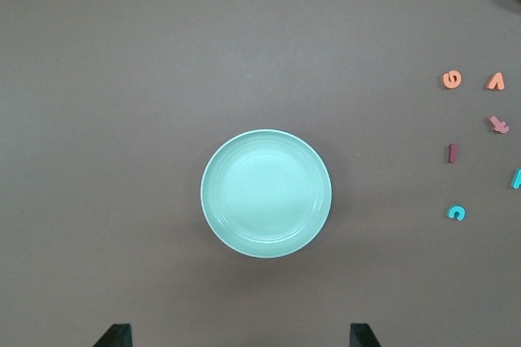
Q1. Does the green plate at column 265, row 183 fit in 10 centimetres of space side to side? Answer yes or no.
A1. No.

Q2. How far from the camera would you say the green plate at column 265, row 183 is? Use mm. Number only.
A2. 572

